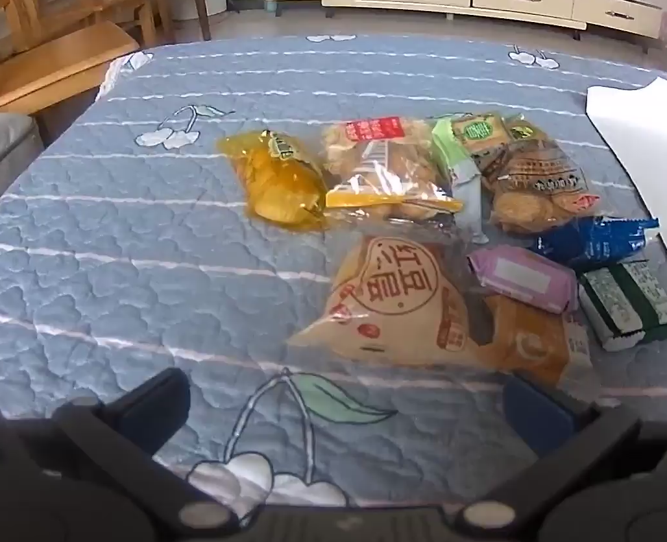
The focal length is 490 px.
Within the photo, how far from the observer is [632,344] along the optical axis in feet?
0.736

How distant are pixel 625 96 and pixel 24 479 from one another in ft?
1.809

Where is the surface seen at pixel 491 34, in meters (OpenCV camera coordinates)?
(0.828, -1.246, 2.273)

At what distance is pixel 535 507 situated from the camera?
60 millimetres

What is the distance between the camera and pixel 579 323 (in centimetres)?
22.3

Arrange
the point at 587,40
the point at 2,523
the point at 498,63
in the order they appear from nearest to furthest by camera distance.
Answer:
1. the point at 2,523
2. the point at 498,63
3. the point at 587,40

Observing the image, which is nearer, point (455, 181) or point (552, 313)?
point (552, 313)

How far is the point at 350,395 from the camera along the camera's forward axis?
22.7 centimetres

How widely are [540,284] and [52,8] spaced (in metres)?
2.237

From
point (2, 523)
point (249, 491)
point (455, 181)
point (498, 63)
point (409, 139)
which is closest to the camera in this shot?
point (2, 523)

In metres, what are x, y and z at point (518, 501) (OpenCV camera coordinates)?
(0.027, 0.034, 0.062)

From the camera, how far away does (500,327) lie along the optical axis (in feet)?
0.696

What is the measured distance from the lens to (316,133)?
0.412 m

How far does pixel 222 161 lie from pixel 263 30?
2.372 m

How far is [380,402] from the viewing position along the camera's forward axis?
0.223 metres

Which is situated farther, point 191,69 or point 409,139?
point 191,69

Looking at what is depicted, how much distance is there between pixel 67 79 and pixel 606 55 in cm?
247.5

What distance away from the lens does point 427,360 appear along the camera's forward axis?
22.2cm

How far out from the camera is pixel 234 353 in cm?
24.7

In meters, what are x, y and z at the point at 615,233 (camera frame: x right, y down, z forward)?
(0.155, -0.020, 0.237)

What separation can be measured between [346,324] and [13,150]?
0.727m

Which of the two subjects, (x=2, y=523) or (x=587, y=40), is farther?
(x=587, y=40)

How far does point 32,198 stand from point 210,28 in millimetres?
2554
